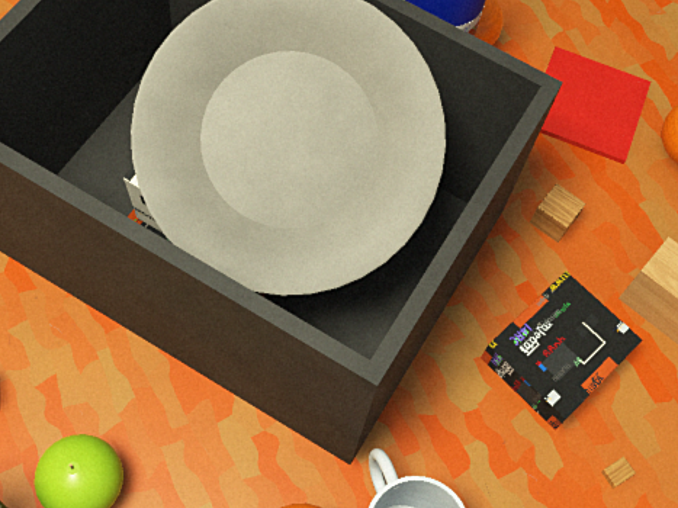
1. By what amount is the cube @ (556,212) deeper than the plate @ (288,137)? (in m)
Looks like 0.170 meters.
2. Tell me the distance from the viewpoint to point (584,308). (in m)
Approximately 0.916 meters.
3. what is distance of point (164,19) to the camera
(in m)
1.008 meters or so.
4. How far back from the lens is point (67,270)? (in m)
0.865 meters from the camera.
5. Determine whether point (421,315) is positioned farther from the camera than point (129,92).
no
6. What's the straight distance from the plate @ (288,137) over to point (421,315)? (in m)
Somewhere around 0.185 meters.
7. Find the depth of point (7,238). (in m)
Its depth is about 0.887 meters.
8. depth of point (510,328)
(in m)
Close to 0.902 meters.
